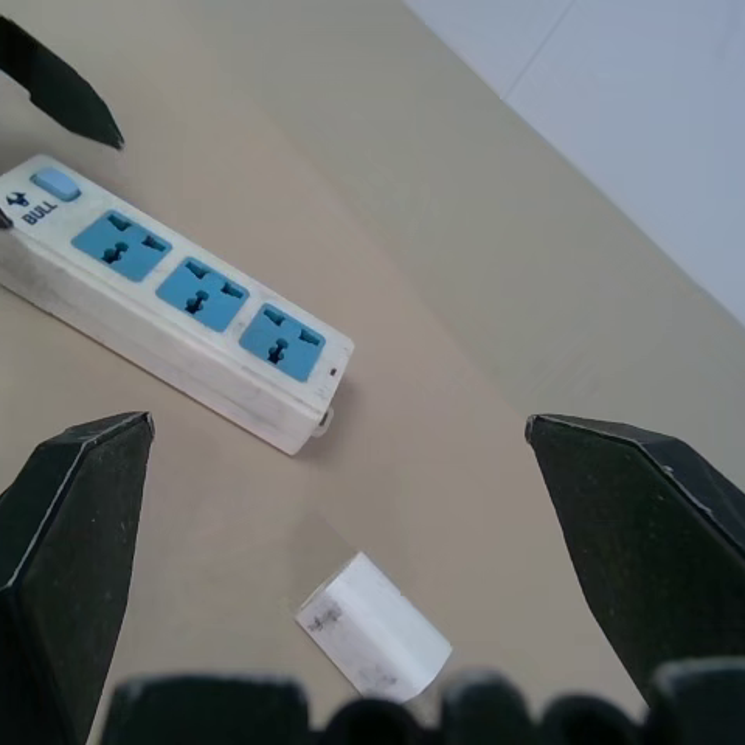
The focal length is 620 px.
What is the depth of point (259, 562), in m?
0.24
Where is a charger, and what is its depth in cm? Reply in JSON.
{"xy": [373, 637], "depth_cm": 20.6}
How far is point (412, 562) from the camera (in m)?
0.27
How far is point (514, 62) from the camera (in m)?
0.66
